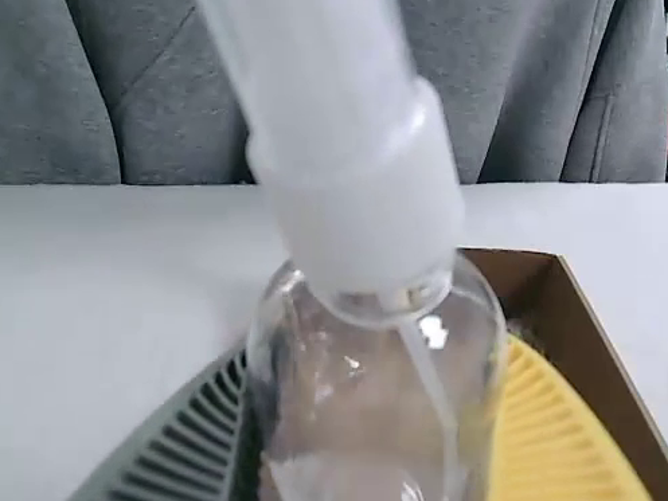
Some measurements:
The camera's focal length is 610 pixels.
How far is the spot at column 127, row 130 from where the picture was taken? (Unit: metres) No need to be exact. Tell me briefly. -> The depth is 0.41 m.
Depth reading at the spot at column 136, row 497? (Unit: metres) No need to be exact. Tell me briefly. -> Roughly 0.08 m.
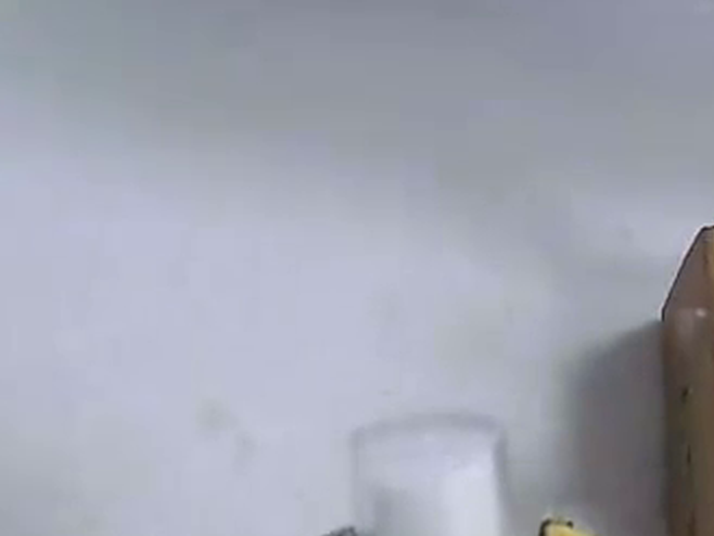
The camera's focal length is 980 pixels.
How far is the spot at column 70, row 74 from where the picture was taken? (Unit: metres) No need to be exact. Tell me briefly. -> The depth is 0.38 m.
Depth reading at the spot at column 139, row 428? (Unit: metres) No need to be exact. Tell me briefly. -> Roughly 0.30 m.
